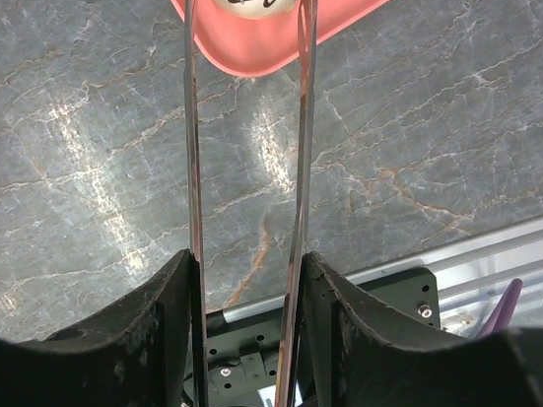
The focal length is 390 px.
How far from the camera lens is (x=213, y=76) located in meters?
0.24

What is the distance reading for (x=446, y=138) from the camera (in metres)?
0.28

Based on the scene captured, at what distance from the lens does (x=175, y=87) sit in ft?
0.80

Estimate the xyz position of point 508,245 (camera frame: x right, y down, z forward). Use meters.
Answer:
(0.196, 0.035, 0.326)

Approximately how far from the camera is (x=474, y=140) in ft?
0.94

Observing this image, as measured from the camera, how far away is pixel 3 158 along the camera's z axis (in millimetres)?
242

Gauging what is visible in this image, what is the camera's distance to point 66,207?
10.21 inches

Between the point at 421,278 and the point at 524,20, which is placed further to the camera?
the point at 421,278

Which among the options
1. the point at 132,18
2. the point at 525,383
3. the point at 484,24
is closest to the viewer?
the point at 525,383

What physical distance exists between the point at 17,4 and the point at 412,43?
24.0 centimetres

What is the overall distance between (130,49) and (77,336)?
206 millimetres

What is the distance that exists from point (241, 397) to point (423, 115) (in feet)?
0.90

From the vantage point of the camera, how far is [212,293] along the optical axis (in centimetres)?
30.1

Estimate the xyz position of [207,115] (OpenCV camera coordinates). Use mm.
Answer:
(-42, -57, 252)

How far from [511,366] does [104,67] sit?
25.2cm

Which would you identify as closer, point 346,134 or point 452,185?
point 346,134

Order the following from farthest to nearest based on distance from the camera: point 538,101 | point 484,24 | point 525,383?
1. point 538,101
2. point 484,24
3. point 525,383

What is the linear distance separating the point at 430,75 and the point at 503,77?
0.176 feet

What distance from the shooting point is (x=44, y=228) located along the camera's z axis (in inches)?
10.32

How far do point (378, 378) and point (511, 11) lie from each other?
0.28 meters

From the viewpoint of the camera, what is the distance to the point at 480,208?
0.31m

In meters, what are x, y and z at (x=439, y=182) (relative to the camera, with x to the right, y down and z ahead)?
(0.126, -0.015, 0.295)

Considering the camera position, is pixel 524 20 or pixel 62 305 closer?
pixel 524 20
